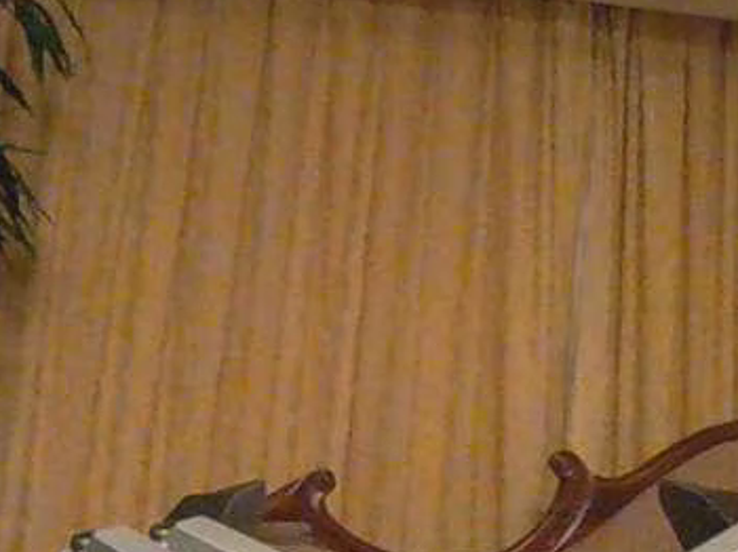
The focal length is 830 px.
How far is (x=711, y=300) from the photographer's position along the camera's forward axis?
2.463 meters

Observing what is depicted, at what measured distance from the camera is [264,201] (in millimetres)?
2423

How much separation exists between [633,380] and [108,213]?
5.208 feet

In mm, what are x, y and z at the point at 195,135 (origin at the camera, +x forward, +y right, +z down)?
(2441, -498, -404)

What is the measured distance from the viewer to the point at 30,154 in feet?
7.851

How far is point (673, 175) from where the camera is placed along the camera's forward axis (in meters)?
2.515

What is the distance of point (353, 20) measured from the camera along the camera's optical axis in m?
2.525

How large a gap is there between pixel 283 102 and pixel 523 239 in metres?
0.813

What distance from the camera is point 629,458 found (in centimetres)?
233.4

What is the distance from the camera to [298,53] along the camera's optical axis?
2498 millimetres

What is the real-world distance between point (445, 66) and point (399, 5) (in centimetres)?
23.5

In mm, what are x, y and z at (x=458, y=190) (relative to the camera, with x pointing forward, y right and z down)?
(2460, 267, -253)

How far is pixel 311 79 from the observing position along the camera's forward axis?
248.7cm

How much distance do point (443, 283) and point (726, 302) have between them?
2.872ft

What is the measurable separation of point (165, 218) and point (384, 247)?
2.061 feet

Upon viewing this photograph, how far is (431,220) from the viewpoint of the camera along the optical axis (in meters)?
2.443

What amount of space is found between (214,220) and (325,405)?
24.31 inches

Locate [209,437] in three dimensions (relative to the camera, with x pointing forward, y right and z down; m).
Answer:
(2.332, -0.441, 0.450)
